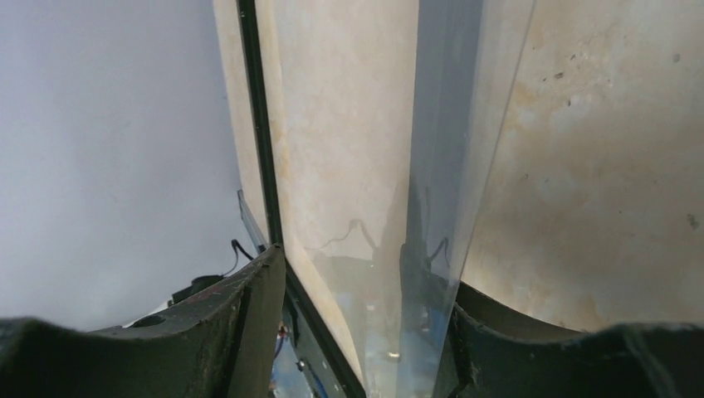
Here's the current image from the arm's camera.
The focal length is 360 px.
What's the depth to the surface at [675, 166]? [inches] In camera coordinates, the surface at [675, 166] has a depth of 3.1 inches.
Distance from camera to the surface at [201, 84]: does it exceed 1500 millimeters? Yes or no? No
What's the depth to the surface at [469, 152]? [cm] The distance between the lens and the surface at [469, 152] is 13.6 centimeters.
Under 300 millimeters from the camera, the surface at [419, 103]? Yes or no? Yes
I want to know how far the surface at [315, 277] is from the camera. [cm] From the lens, the surface at [315, 277] is about 38.6 centimeters away.
